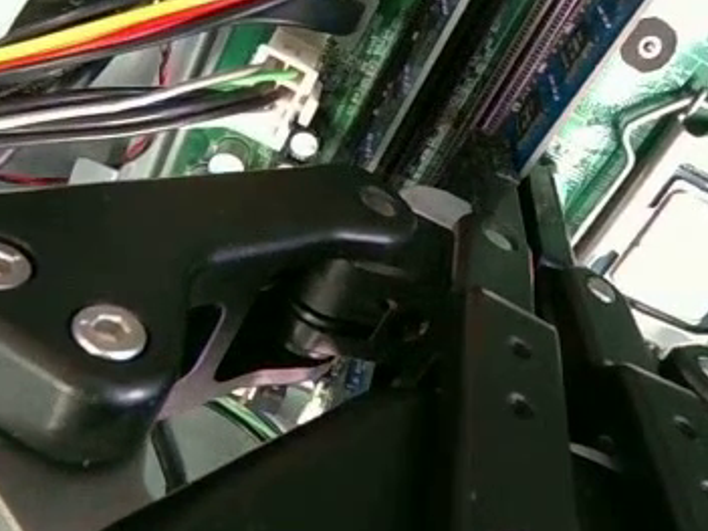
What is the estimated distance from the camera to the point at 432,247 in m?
0.127

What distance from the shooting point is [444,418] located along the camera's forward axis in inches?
3.27

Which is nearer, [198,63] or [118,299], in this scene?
[118,299]

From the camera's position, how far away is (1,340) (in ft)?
0.236

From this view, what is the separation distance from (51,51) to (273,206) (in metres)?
0.043

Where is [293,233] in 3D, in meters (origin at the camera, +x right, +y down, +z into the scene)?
(-0.008, -0.004, 0.105)

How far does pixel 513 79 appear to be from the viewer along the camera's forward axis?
0.169 m

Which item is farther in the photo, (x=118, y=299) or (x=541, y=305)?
(x=541, y=305)

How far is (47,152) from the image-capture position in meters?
0.205

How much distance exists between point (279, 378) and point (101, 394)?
4.4 cm

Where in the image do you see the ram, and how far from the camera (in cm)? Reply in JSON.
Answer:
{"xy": [585, 5], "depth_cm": 16.0}

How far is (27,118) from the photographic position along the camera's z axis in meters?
0.127

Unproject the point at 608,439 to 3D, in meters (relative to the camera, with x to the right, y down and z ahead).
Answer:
(0.032, 0.022, 0.098)

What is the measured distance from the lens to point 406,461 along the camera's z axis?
8.3cm

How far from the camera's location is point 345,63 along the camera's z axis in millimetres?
174

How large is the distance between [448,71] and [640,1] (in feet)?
0.137

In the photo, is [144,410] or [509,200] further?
[509,200]

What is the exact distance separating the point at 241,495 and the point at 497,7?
121 millimetres
